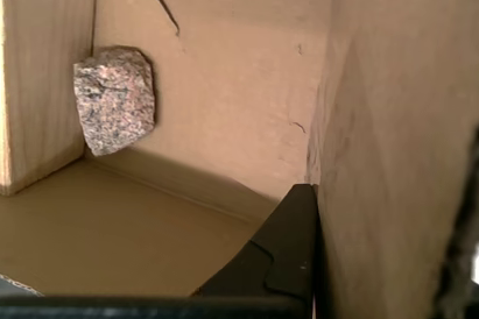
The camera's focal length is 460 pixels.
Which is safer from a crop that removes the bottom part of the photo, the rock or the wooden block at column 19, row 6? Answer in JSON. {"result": "the wooden block"}
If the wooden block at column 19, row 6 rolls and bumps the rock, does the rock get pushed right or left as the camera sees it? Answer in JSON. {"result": "right"}
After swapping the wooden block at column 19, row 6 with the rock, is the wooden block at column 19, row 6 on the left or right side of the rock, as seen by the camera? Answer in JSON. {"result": "right"}
